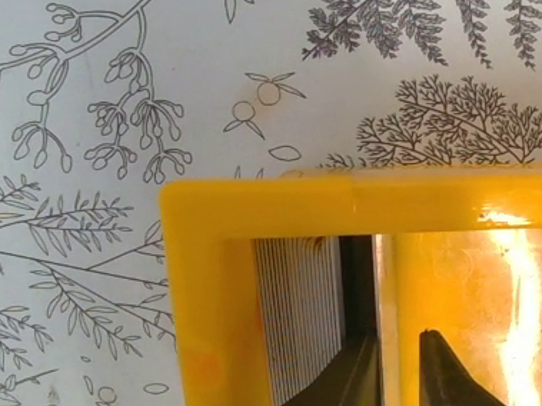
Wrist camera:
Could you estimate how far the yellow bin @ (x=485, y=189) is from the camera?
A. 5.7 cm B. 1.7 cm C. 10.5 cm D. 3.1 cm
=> C.
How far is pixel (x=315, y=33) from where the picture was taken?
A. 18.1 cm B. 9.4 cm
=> A.
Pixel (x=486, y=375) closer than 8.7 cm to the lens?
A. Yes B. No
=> B.
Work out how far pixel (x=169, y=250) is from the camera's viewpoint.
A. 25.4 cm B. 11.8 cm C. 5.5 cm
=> B.
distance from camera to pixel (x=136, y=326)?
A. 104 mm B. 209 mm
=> B.
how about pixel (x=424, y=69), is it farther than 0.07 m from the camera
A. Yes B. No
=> A.
